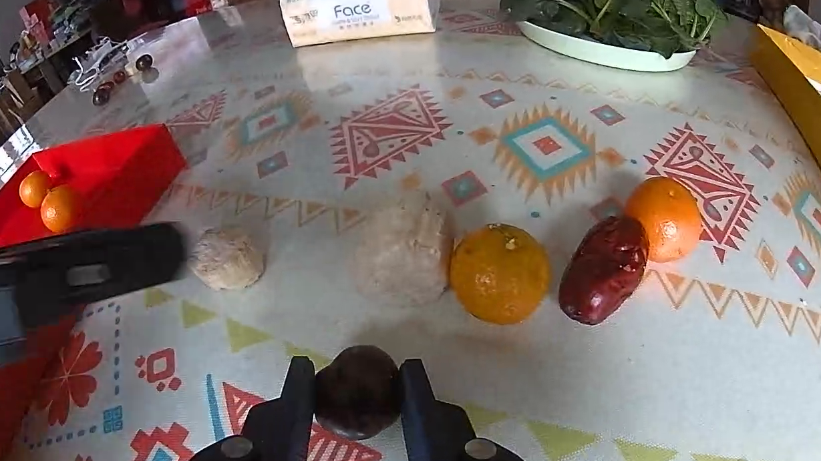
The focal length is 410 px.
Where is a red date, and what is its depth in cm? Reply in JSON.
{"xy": [604, 270], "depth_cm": 11.2}
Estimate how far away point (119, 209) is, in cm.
21.5
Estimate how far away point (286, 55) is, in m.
0.361
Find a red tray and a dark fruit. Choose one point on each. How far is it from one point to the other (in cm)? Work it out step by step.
Red tray: pixel (122, 174), depth ≈ 21.4 cm
Dark fruit: pixel (359, 387), depth ≈ 11.1 cm
Offset in the image plane ≈ 16.5 cm
Depth offset = 21.4 − 11.1 = 10.3 cm
Straight-line distance = √(offset in the image plane² + depth offset²) = √(16.5² + 10.3²) = 19.5 cm
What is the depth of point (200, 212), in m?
0.223
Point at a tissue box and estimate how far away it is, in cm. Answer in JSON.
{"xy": [363, 3], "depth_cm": 30.7}
